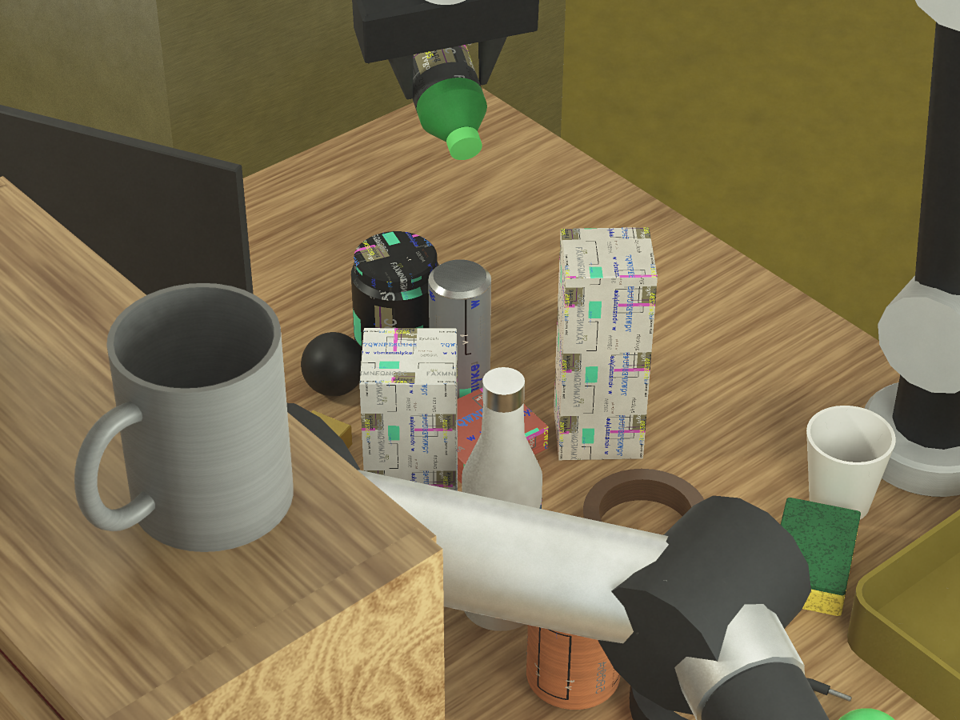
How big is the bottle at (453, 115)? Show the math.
Physical span ~ 10.5 cm
Endpoints: (433, 52), (468, 158)
Span in pixels = sqrt((468 - 433)**2 + (158 - 52)**2) = 112 px
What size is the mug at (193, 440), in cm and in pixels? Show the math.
Physical span ~ 12.4 cm
Endpoints: (167, 545), (232, 287)
Span in pixels = sqrt((232 - 167)**2 + (545 - 287)**2) = 266 px
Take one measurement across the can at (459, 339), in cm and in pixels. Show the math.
Physical span ~ 12.4 cm
Endpoints: (459, 259), (459, 398)
Span in pixels = 398 - 259 = 139 px
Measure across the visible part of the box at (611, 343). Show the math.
Physical span ~ 7.8 cm
Endpoints: (556, 341), (651, 345)
Span in pixels = sqrt((651 - 556)**2 + (345 - 341)**2) = 95 px
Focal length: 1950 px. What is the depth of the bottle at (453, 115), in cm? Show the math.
Depth = focal length * physical span / span in pixels = 1950 * 10.5 / 112 = 182.8 cm
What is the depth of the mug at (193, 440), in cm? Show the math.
Depth = focal length * physical span / span in pixels = 1950 * 12.4 / 266 = 90.9 cm
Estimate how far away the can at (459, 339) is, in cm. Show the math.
Depth = focal length * physical span / span in pixels = 1950 * 12.4 / 139 = 174.0 cm
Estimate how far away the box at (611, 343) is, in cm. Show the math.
Depth = focal length * physical span / span in pixels = 1950 * 7.8 / 95 = 160.1 cm
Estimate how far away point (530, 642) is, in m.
1.435
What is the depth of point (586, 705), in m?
1.446
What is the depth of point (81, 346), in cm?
101.7
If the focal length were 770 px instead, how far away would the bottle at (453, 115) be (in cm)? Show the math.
Depth = focal length * physical span / span in pixels = 770 * 10.5 / 112 = 72.2 cm
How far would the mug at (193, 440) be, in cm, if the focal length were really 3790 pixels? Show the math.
Depth = focal length * physical span / span in pixels = 3790 * 12.4 / 266 = 176.7 cm
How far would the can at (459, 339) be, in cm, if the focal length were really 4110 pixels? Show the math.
Depth = focal length * physical span / span in pixels = 4110 * 12.4 / 139 = 366.6 cm
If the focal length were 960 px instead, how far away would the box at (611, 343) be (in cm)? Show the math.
Depth = focal length * physical span / span in pixels = 960 * 7.8 / 95 = 78.8 cm
